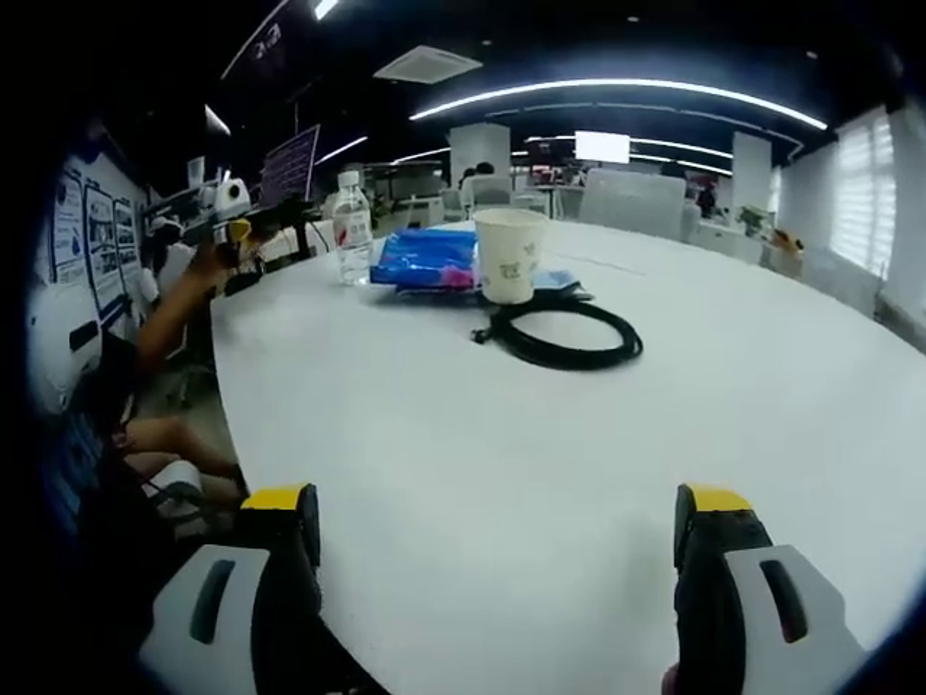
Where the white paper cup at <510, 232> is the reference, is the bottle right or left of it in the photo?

left

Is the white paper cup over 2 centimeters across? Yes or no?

yes

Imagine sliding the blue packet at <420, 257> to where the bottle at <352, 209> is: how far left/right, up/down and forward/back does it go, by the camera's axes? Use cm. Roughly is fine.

12 centimeters to the left; 9 centimeters up; 3 centimeters forward

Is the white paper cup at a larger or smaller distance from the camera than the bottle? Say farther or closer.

closer

